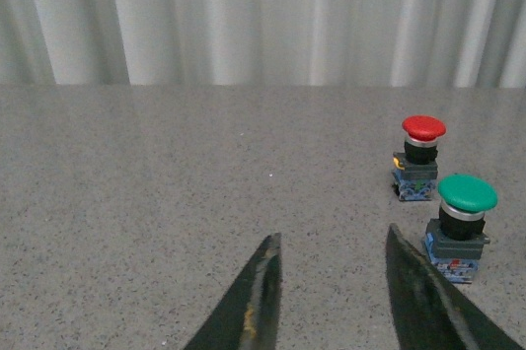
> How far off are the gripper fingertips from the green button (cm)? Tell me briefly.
Close to 18.2 centimeters.
